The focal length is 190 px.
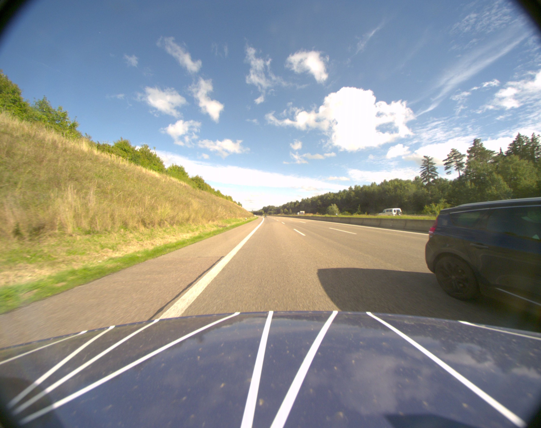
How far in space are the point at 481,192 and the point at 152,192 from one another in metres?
76.6

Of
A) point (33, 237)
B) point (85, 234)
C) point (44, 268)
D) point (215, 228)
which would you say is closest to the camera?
point (44, 268)

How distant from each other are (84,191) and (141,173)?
44.1 feet

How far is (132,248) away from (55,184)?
614 cm

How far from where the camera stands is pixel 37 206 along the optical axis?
804 cm

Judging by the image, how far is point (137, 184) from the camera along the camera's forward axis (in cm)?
2102

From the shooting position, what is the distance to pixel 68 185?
1119cm

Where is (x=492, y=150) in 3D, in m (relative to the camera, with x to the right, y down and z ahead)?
(73.87, -21.78, 63.42)

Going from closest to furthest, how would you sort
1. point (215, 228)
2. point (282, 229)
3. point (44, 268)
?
point (44, 268) → point (282, 229) → point (215, 228)

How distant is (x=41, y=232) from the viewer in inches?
269

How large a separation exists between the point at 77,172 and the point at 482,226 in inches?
818

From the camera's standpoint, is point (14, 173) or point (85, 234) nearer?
point (85, 234)

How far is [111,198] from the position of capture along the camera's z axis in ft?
43.8

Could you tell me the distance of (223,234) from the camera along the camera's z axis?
16989 mm

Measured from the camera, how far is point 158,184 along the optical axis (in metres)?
26.5

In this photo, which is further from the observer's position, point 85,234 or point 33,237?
point 85,234

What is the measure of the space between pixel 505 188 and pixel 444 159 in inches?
1129

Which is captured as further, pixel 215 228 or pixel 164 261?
pixel 215 228

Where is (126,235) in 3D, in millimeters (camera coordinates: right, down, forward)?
(-8151, 1059, 10647)

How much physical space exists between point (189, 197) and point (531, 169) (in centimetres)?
8294

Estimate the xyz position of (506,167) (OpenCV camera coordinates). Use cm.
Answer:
(6181, -1291, 5009)

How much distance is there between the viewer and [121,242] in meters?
9.81

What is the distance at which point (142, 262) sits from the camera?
690 centimetres
